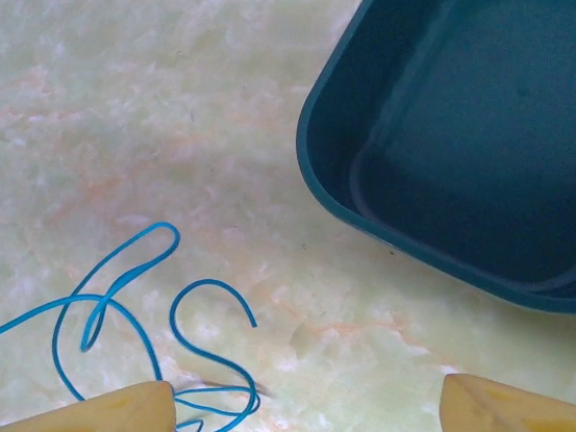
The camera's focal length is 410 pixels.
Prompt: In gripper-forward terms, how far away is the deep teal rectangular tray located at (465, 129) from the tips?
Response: 0.168 m.

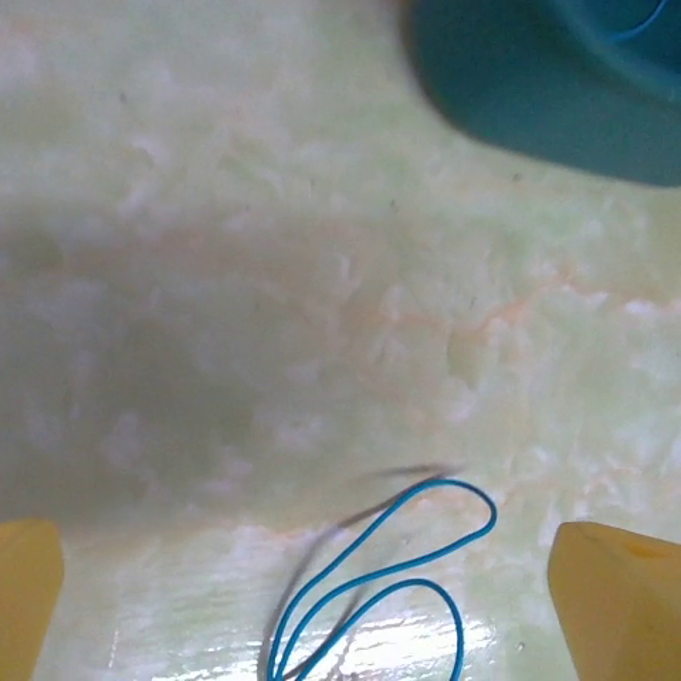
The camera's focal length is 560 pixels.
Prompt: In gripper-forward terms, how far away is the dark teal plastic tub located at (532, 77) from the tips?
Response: 0.101 m.

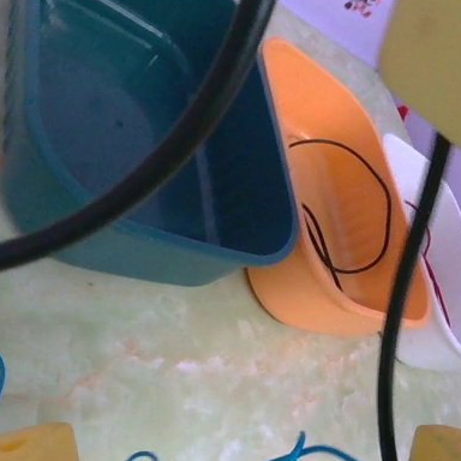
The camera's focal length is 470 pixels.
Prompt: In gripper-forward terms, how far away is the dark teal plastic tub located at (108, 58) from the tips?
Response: 0.283 m.

